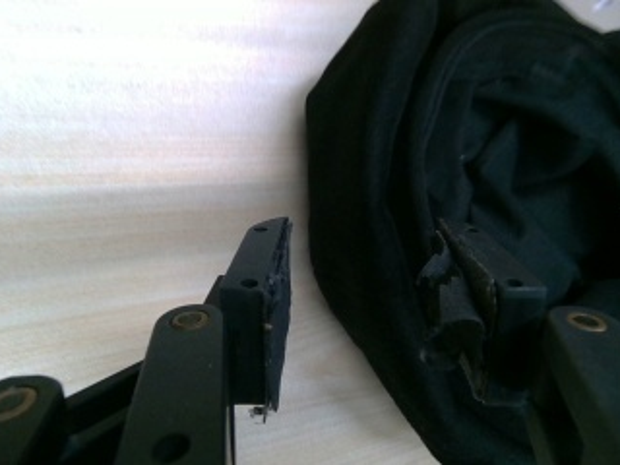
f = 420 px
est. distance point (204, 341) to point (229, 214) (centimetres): 9.6
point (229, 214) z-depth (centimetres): 15.8
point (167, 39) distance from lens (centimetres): 15.3
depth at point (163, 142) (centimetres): 15.1
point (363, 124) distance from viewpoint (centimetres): 13.2
